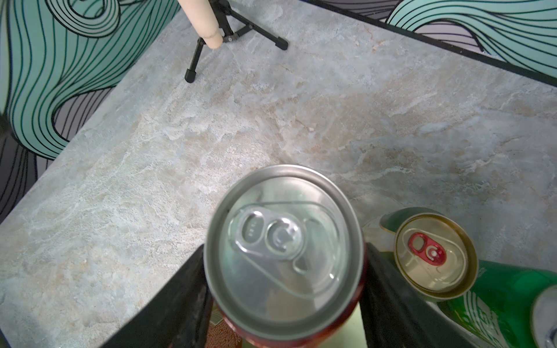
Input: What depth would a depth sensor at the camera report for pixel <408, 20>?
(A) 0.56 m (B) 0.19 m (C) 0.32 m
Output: C
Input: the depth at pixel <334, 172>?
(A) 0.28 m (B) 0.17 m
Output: A
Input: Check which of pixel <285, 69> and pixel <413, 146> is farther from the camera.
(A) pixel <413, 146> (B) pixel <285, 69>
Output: B
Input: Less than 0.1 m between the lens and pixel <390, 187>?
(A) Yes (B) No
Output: B
